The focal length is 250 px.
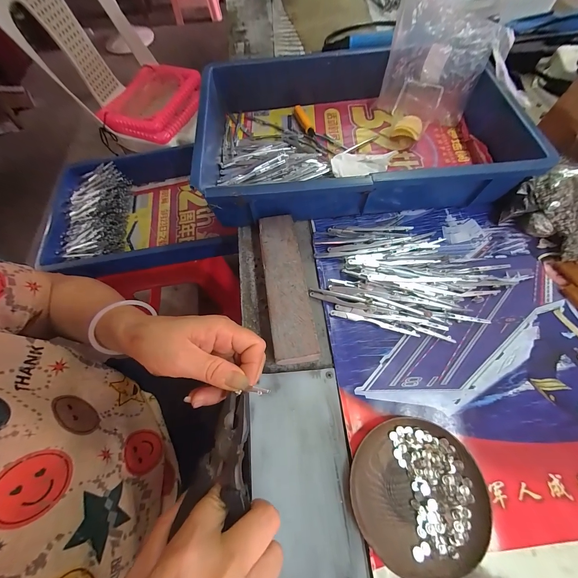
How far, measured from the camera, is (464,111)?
15.98 inches

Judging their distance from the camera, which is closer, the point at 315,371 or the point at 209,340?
the point at 209,340

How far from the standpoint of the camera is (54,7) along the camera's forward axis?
806 millimetres

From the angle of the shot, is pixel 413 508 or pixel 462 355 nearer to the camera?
pixel 413 508

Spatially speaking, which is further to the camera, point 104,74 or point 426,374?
point 104,74

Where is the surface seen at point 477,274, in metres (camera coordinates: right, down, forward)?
(0.233, -0.018, 0.311)

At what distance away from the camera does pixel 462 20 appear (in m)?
0.355

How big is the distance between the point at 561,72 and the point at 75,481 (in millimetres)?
894

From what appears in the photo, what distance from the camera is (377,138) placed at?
1.387 ft

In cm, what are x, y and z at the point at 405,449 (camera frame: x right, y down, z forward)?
(11.0, 15.2, 23.7)

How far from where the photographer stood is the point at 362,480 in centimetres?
22.8

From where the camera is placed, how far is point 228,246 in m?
0.473

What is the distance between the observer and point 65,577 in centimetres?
18.7

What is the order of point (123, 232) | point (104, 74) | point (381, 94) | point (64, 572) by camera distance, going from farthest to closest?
point (104, 74) > point (123, 232) > point (381, 94) > point (64, 572)

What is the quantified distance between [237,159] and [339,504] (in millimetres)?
439

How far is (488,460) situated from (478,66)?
0.516 m

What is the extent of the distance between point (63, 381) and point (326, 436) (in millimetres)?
274

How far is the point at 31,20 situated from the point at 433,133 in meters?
1.211

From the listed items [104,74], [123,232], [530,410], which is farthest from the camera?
[104,74]

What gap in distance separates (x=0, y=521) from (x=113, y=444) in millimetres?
89

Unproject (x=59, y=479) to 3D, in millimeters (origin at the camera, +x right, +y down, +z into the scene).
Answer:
(-192, 159, 210)

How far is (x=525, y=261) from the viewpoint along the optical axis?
323 mm

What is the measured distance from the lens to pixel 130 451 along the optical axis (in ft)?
0.929
